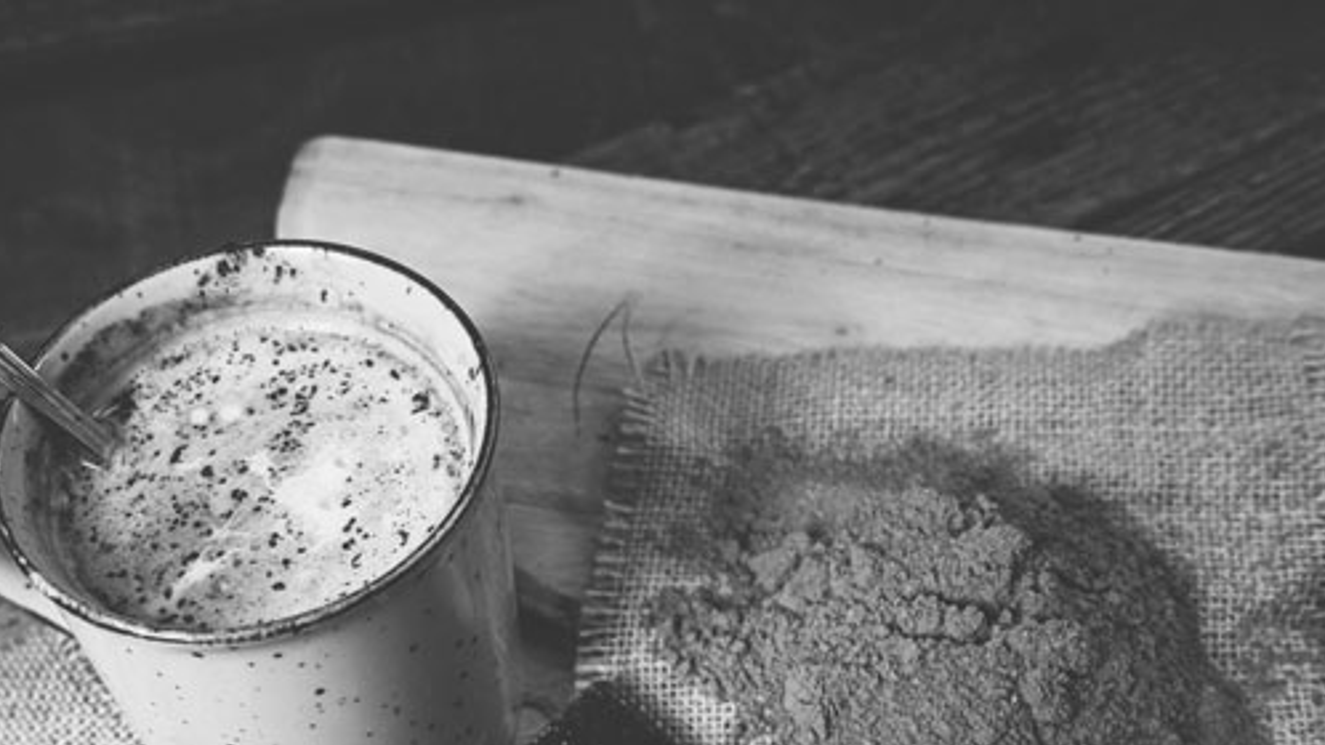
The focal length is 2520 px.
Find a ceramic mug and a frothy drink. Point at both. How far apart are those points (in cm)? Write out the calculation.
Ceramic mug: pixel (294, 679), depth ≈ 40.7 cm
Frothy drink: pixel (264, 474), depth ≈ 43.0 cm
Difference in the image plane ≈ 3.5 cm
Depth difference = 43.0 - 40.7 = 2.3 cm
Straight-line distance = √(difference in the image plane² + depth difference²) = √(3.5² + 2.3²) = 4.2 cm
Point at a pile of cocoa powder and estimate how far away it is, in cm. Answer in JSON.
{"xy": [959, 677], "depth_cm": 44.1}
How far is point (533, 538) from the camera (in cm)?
49.5
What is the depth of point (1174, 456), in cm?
48.5
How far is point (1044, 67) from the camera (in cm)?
58.7
